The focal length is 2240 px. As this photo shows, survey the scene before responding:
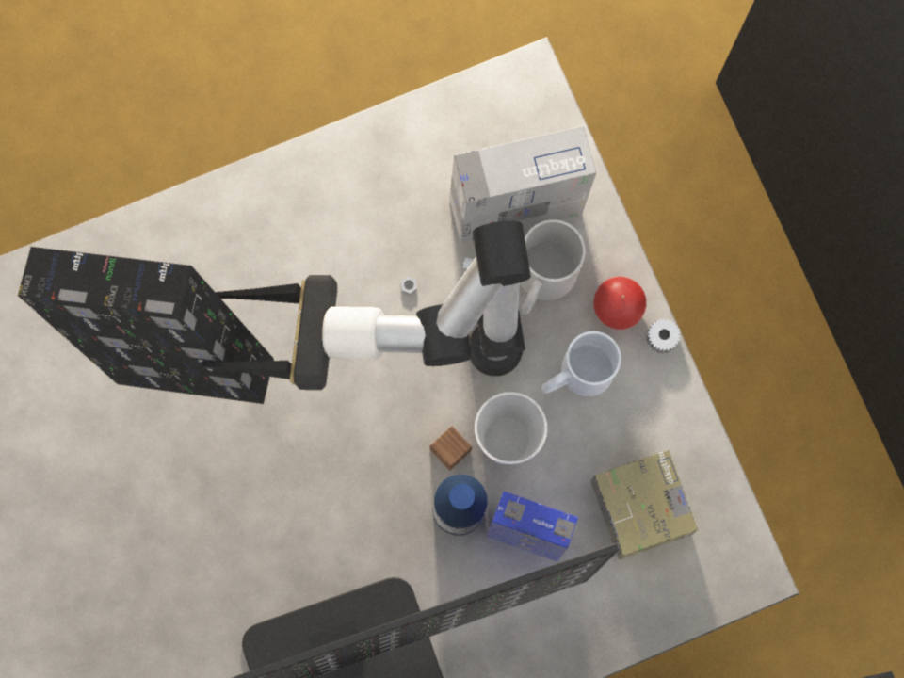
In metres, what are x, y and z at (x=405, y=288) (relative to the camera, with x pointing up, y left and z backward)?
(0.063, 0.059, -2.816)

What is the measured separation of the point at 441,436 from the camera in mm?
2754

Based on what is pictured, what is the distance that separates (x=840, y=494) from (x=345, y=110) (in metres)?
0.98

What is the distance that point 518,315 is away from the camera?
2676 millimetres

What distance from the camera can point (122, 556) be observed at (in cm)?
275.1

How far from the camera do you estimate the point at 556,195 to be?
2714mm

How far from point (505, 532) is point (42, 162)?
1212 mm

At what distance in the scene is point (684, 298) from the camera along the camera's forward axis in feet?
11.47

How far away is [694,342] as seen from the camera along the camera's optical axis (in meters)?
3.48

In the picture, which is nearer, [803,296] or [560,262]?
[560,262]

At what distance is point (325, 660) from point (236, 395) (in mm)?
334

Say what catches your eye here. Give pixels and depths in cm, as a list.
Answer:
- cube (450, 448): 275.1 cm
- gear (667, 330): 280.4 cm

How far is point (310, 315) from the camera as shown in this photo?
7.833 ft

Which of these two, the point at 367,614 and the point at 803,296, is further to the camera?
the point at 803,296

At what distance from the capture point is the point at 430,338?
2.34m

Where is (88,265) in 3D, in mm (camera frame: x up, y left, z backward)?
(76, 376, -2313)

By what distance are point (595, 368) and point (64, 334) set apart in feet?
2.34
